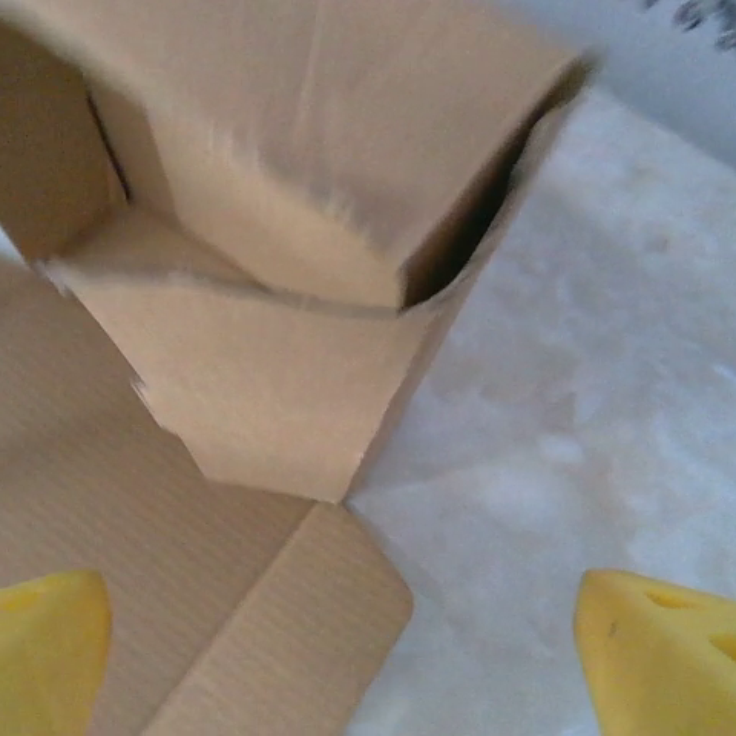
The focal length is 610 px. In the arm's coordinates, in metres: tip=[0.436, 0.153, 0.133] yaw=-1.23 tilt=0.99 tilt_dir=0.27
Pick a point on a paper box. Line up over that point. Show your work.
Paper box: at (281, 387)
Going straight down, the gripper lands at: (300, 667)
Gap right in the image ≈ -0.011 m
Gap up in the image ≈ 0.040 m
Image right, in the arm's axes = (cos(yaw), sin(yaw)) = (cos(-1.23), sin(-1.23)) = (0.334, -0.942)
Image up, in the arm's axes = (-sin(yaw), cos(yaw)) = (0.942, 0.334)
Move = gap right * image right + gap up * image up = -0.011 * (0.334, -0.942) + 0.040 * (0.942, 0.334) = (0.034, 0.024) m
Target = tip + move = (0.436, 0.153) + (0.034, 0.024) = (0.470, 0.177) m
Length of the move = sqrt(0.034^2 + 0.024^2) = 0.042 m
Lined up already (within 0.02 m)? 0.042 >= 0.02, so no
